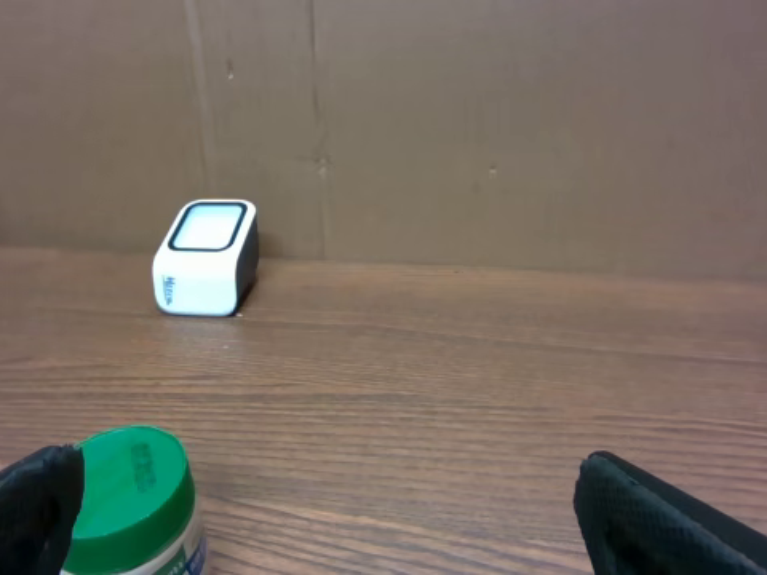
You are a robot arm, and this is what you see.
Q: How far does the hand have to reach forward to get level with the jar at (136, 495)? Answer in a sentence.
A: Counting only the direction the gripper points, the jar at (136, 495) is ahead of the jaw tips by 0.092 m.
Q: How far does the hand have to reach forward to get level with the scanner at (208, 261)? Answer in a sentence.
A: Counting only the direction the gripper points, the scanner at (208, 261) is ahead of the jaw tips by 0.404 m.
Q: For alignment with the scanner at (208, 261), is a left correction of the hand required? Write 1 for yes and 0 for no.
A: 1
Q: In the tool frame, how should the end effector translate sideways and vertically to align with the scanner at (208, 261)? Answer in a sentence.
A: To line the gripper up with the scanner at (208, 261) in its own frame, it should move 0.124 m to the left and 0.120 m down.
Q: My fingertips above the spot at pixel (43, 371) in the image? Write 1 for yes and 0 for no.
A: 0.
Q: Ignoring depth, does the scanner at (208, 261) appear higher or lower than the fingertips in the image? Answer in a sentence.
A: In the image, the scanner at (208, 261) appears higher than the fingertips.
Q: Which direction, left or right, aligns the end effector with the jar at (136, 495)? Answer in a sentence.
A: With respect to the fingers, the jar at (136, 495) is located on the left.
